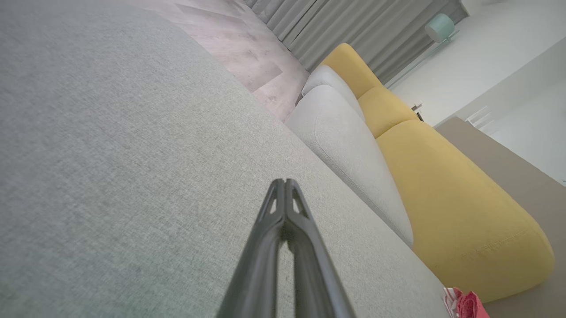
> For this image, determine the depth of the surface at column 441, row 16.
About 2.434 m from the camera.
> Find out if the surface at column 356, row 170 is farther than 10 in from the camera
yes
